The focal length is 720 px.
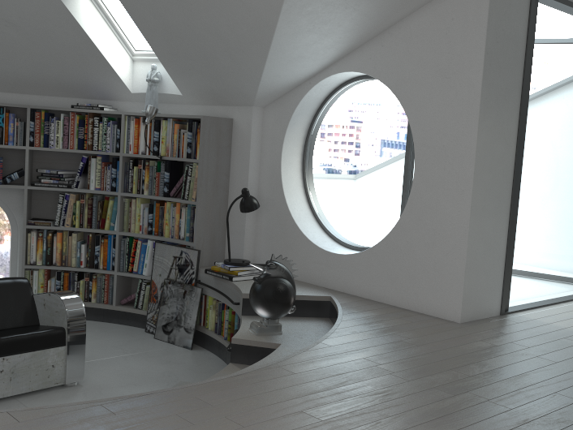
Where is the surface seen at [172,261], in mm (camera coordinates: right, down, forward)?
(-1047, 429, 6631)

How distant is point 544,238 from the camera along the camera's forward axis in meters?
27.4

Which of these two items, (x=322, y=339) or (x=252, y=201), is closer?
(x=322, y=339)

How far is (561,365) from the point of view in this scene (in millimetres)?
4103

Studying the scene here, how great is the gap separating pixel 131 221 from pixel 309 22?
290 cm

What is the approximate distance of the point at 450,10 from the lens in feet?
16.4

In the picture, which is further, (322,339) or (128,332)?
(128,332)

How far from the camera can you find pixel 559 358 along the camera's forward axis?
4.26 meters

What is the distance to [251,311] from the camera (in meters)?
5.54

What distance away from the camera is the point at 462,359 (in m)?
4.10

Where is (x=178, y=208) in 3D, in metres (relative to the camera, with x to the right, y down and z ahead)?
(-1.01, -0.06, 6.71)

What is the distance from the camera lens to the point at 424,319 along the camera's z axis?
198 inches

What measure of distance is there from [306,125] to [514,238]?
2.08 metres

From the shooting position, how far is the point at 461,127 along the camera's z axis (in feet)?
16.3

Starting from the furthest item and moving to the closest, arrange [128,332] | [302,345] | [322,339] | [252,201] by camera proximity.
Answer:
[128,332] > [252,201] > [302,345] > [322,339]

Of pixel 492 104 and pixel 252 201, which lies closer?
pixel 492 104

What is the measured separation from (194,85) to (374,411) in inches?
164

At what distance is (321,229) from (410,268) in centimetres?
122

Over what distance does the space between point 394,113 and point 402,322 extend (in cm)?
3115

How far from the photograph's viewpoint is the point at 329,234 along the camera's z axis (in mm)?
6276

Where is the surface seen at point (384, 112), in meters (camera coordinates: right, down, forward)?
(4.81, -5.04, 35.22)

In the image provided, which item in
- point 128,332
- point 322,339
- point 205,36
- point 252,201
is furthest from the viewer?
point 128,332

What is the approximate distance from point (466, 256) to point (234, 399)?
2.33m
